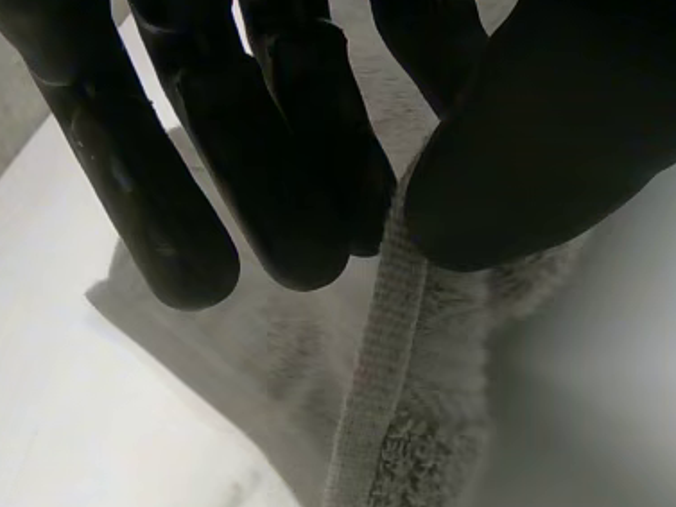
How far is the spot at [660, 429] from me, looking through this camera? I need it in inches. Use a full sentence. Along the camera's viewing axis, the spot at [660, 429] is 7.5 inches out.
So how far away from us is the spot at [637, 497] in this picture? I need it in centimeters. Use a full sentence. The spot at [637, 497] lies at roughly 18.4 centimeters from the camera.
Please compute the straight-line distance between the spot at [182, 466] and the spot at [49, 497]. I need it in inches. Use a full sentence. A straight line from the spot at [182, 466] to the spot at [49, 497] would be 4.2 inches long.
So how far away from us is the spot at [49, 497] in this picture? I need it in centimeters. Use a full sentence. In camera coordinates, the spot at [49, 497] has a depth of 37.4 centimeters.
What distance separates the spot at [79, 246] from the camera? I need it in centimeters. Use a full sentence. The estimated depth of the spot at [79, 246] from the camera is 51.6 centimeters.
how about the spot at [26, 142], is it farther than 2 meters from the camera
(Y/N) N
